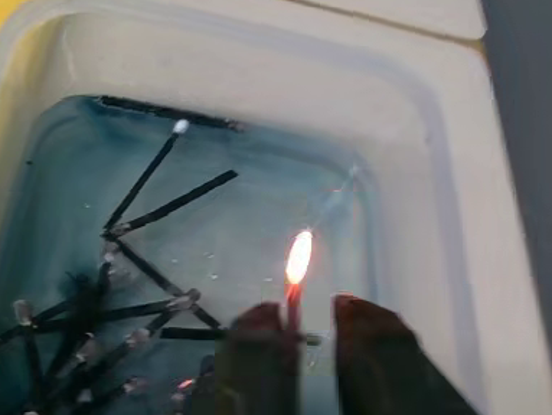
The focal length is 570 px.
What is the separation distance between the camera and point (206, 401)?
6.7 cm

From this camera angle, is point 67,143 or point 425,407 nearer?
point 425,407

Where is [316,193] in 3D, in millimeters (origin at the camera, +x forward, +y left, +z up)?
(208, -14, 5)

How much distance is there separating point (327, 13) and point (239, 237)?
14.1cm

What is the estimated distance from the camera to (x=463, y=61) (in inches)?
11.38

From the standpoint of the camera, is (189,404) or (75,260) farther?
(75,260)

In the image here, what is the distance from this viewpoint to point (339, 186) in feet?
0.687

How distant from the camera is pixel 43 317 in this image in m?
0.158

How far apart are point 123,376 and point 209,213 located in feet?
0.204

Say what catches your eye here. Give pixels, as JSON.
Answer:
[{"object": "clear plastic water tub", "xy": [434, 131]}]

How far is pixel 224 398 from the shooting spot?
67 millimetres

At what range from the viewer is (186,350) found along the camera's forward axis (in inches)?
6.51

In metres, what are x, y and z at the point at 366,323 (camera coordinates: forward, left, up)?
(0.082, -0.013, -0.017)

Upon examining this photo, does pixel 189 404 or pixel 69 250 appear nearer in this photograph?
pixel 189 404

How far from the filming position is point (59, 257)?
17.0 cm

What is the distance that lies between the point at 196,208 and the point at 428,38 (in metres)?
0.168

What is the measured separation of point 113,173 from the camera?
190mm

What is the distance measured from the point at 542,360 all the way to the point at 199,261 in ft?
0.416
